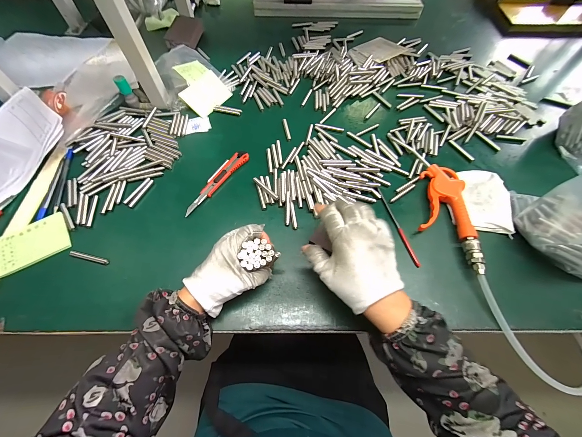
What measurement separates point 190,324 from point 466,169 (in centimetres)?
51.0

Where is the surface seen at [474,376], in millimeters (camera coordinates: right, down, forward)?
(174, 149, 233)

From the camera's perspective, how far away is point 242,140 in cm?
48.2

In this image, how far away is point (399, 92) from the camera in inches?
22.68

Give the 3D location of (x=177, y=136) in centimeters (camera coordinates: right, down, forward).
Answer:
(-22.5, -16.2, 48.6)

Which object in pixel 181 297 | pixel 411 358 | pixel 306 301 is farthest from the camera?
pixel 306 301

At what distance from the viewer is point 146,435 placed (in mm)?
254

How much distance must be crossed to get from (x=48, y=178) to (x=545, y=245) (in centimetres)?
81.5

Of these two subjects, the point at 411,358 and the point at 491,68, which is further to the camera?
the point at 491,68

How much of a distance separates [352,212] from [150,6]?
88.0cm

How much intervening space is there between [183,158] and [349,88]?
39.3 centimetres

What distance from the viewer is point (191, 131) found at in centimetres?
49.8

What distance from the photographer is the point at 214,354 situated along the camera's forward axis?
0.50m

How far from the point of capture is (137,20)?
0.71 m

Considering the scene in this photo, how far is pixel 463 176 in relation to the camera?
43.8 cm

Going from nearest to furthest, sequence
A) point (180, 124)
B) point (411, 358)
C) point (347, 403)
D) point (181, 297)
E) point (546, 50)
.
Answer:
point (411, 358) → point (181, 297) → point (347, 403) → point (180, 124) → point (546, 50)

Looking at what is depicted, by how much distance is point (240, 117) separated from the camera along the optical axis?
0.52 metres

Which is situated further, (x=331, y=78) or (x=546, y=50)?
(x=546, y=50)

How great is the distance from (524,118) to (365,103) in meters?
0.33

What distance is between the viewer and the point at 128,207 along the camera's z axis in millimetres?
409

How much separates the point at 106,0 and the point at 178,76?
162 mm

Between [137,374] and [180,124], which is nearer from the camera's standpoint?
[137,374]

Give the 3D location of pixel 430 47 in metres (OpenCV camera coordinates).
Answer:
(0.380, -0.465, 0.668)
